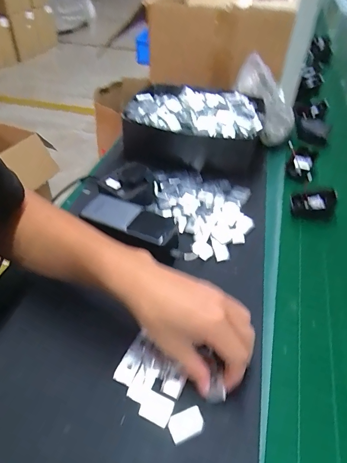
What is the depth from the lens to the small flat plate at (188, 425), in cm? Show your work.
Opposite edges: (169, 433), (202, 417)
Physical size across the view ≈ 3.3 cm
Size in pixels = √((202 − 169)² + (433 − 417)²) = 37 px
Focal length ≈ 340 px
Distance from the camera = focal length × physical size ÷ size in pixels = 340 × 3.3 ÷ 37 = 30.3 cm
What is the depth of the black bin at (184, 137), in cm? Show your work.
Opposite edges: (121, 119), (258, 137)
Physical size across the view ≈ 26.9 cm
Size in pixels = √((258 − 121)² + (137 − 119)²) = 138 px
Distance from the camera = focal length × physical size ÷ size in pixels = 340 × 26.9 ÷ 138 = 66.3 cm
